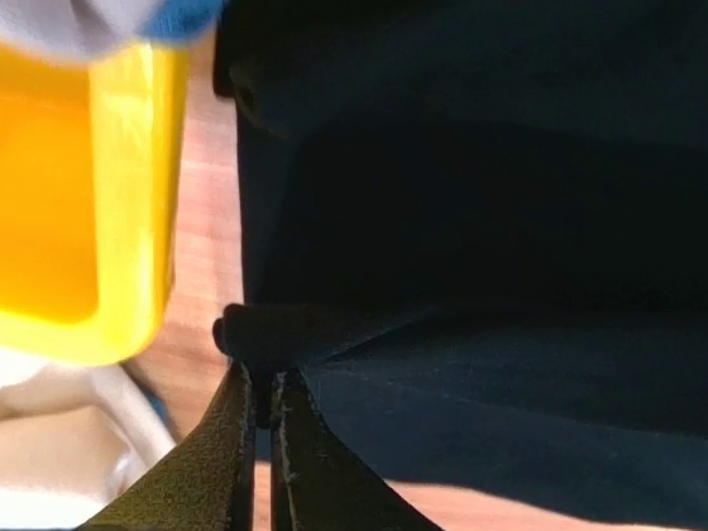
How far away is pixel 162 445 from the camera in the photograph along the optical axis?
0.25 m

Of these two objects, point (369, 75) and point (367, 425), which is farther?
point (367, 425)

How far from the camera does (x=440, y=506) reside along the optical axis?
0.26 meters

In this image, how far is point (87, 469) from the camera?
0.21 meters

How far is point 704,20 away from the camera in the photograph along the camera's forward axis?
15.9cm

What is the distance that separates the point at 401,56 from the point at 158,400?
5.70 inches

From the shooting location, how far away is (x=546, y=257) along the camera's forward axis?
0.639 feet

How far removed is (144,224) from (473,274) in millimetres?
97

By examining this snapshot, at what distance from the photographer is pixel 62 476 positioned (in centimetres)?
20.6

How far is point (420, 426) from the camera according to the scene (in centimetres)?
22.8

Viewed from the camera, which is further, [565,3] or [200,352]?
[200,352]

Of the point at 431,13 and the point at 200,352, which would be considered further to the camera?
the point at 200,352

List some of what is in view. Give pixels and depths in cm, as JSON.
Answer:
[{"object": "yellow plastic bin", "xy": [77, 243], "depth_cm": 15.7}]

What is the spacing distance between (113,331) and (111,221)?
0.090 ft

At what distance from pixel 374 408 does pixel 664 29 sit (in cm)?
11.7

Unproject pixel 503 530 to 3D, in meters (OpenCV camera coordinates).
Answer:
(0.046, 0.084, 0.264)

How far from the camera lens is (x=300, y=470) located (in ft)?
0.30

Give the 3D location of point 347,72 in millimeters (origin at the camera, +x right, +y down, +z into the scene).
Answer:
(-2, -39, 168)
